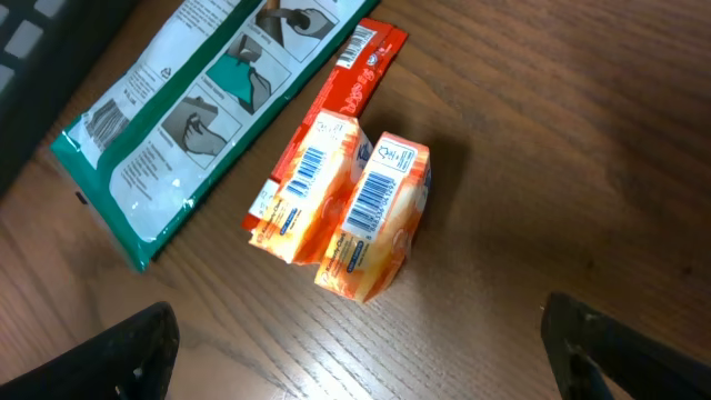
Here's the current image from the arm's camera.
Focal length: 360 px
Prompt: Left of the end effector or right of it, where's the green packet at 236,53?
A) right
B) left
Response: B

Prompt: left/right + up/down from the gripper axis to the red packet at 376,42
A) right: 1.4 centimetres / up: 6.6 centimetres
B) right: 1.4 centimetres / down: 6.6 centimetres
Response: A

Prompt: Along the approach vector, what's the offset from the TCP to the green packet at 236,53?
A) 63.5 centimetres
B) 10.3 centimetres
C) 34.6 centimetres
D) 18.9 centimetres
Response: D

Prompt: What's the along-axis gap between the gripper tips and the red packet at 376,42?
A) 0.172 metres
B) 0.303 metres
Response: A

